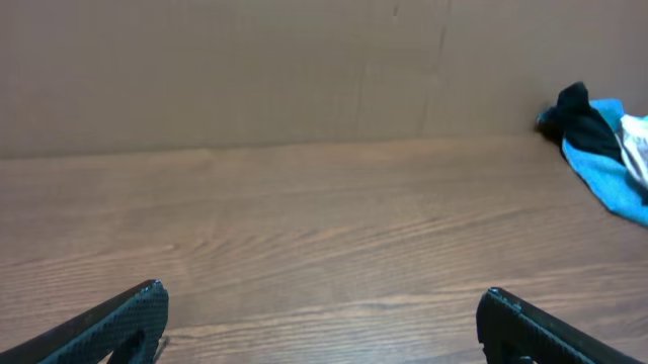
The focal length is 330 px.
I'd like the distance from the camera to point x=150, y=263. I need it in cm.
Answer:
Approximately 38.8cm.
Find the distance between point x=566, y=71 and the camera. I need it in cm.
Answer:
68.9cm or so.
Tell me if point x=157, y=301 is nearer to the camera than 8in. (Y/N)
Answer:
Y.
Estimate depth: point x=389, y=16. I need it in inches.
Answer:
Approximately 21.9in.
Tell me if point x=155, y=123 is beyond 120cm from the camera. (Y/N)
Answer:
N.
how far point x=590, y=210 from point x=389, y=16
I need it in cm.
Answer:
approx 45.6cm
